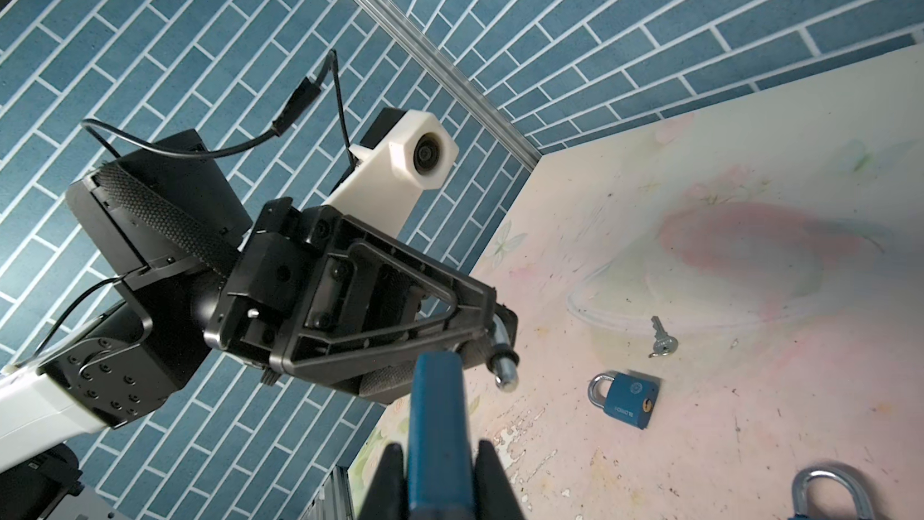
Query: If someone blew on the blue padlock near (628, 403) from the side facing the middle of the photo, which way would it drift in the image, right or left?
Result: Right.
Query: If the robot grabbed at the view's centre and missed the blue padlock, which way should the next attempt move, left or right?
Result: Right.
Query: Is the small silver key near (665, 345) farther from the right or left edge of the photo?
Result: Left.
